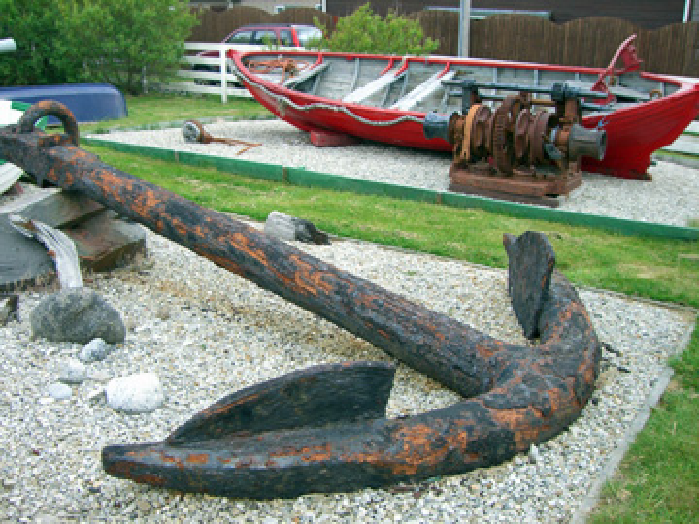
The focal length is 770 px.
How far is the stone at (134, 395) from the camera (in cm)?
330.4
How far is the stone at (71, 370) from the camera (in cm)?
353.2
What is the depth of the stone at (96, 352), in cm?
375.3
